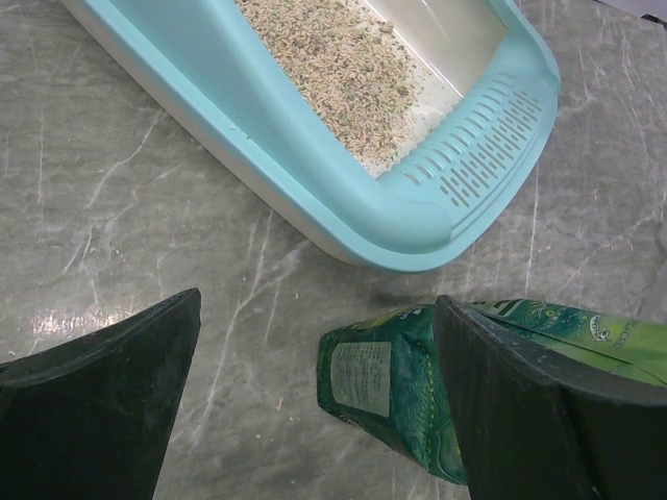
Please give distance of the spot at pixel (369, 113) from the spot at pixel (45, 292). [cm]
About 34.4 cm.

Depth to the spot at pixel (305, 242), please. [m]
About 0.376 m.

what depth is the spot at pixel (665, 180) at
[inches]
About 23.2 in.

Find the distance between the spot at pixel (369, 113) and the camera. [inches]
About 17.5 in.

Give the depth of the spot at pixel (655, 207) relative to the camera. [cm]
About 56.2 cm.

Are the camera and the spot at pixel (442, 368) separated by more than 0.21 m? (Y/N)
N.

